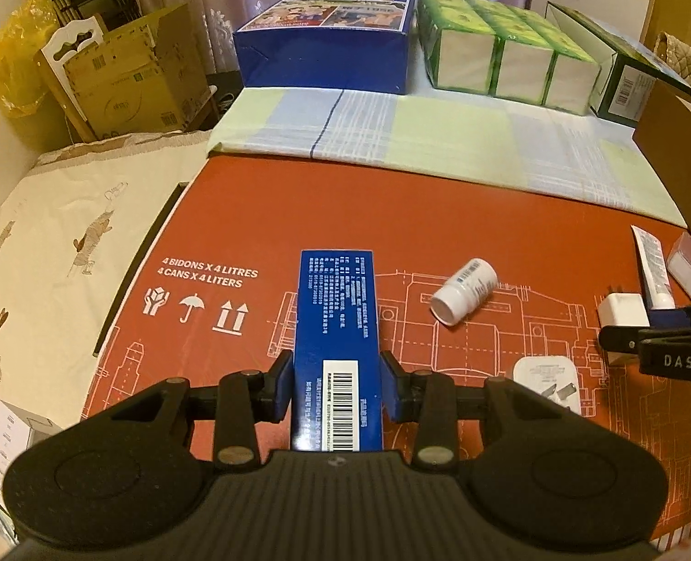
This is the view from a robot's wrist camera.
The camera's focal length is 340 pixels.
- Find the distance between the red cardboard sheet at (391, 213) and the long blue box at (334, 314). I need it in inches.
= 6.2
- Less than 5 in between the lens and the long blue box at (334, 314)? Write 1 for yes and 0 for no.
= 0
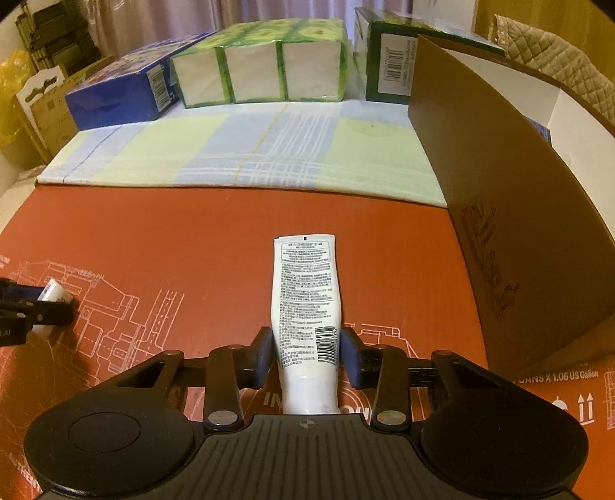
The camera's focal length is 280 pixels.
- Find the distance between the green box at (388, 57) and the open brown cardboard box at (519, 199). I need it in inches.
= 11.7
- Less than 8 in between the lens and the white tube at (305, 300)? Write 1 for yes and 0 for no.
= 1
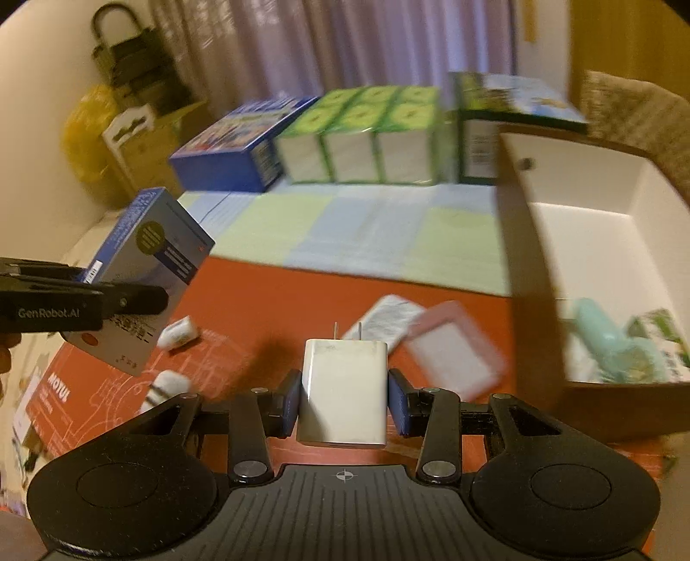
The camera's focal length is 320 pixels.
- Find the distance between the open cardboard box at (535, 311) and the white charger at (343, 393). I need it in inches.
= 6.3
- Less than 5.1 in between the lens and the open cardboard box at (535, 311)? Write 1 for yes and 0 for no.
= 0
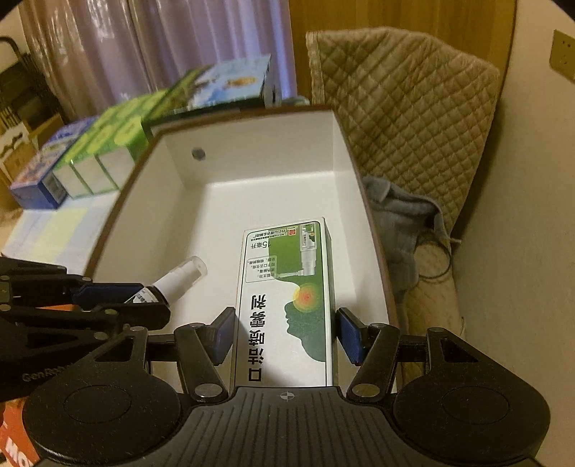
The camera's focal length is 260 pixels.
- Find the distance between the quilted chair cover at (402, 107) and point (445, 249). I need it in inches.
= 16.2
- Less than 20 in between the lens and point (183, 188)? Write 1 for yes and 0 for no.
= 1
